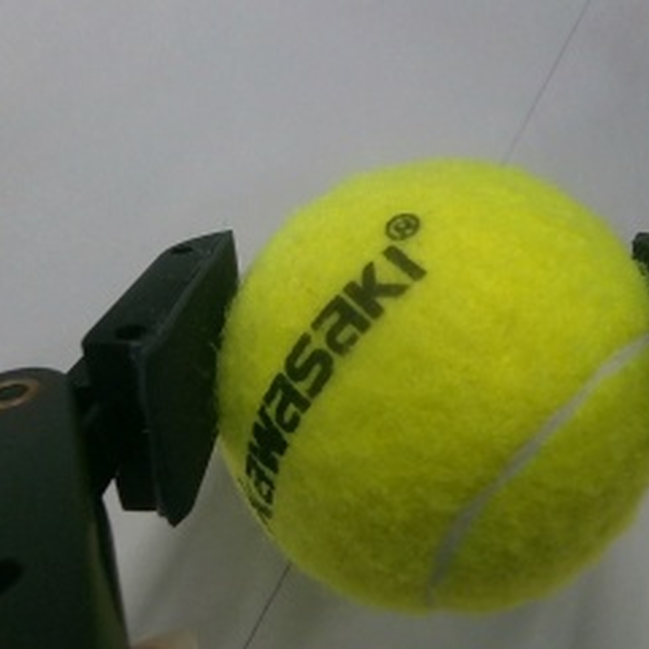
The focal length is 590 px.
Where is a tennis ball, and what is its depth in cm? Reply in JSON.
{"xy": [447, 374], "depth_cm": 6.8}
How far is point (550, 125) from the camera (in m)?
0.180
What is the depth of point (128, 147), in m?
0.141
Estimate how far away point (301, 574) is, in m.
0.113
